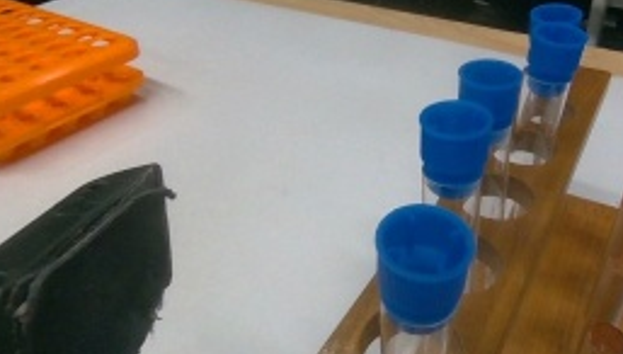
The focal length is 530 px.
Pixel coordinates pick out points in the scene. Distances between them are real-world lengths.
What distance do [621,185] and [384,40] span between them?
25.5 cm

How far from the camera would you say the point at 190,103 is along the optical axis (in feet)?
1.32

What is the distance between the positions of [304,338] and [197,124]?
0.20 metres

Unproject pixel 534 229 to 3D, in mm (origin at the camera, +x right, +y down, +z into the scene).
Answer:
(61, 14, 140)

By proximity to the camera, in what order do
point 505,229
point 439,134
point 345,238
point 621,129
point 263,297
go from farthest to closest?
point 621,129
point 345,238
point 263,297
point 505,229
point 439,134

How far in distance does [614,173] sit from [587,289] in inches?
4.41

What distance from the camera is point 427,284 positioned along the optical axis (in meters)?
0.10

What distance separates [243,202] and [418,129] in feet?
0.41

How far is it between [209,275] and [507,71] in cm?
17.7

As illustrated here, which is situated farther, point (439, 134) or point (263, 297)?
point (263, 297)

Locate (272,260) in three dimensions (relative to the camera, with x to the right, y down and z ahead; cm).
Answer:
(-1.8, 4.0, 26.1)

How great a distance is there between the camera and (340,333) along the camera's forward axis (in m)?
0.12

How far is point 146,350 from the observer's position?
0.23m

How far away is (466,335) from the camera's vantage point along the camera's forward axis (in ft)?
0.38

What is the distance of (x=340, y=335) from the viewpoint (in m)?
0.12

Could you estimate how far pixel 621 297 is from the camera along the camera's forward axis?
0.471 feet

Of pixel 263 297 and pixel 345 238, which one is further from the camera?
pixel 345 238

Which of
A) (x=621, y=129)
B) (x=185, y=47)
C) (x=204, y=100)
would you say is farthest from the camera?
(x=185, y=47)

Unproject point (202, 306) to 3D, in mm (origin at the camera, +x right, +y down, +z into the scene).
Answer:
(-48, 58, 243)

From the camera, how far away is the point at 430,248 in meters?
0.10

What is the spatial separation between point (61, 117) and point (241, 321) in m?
0.21

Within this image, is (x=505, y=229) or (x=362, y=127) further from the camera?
(x=362, y=127)

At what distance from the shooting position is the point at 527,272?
0.426 feet
